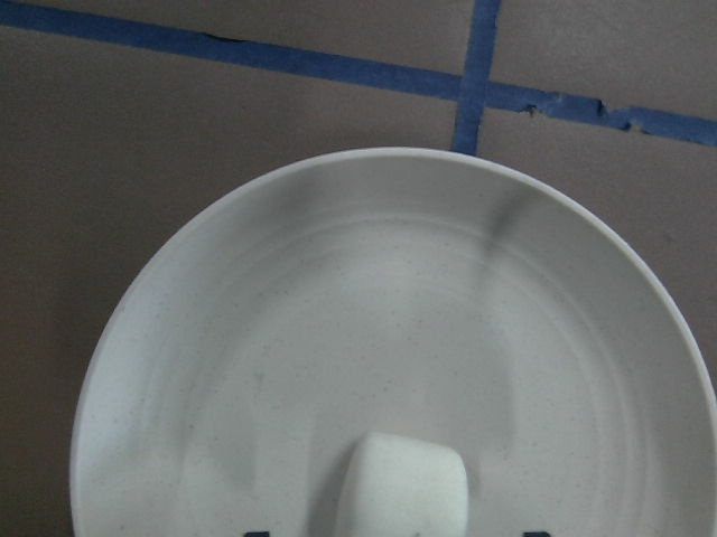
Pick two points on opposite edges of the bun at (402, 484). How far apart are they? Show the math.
True size ≈ 3.8 cm
Edges: (343, 484), (467, 484)
Size in pixels = 467 - 343 = 124 px
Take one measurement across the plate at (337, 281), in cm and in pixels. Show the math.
True size ≈ 18.3 cm
Edges: (99, 342), (695, 342)
Size in pixels = 695 - 99 = 596 px
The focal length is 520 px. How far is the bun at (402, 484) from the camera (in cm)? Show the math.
Depth = focal length × true size / size in pixels = 520 × 3.8 / 124 = 15.9 cm
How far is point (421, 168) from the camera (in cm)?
16.6
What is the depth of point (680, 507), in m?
0.16
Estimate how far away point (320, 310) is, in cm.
18.3
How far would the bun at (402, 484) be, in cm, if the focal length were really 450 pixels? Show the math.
Depth = focal length × true size / size in pixels = 450 × 3.8 / 124 = 13.8 cm
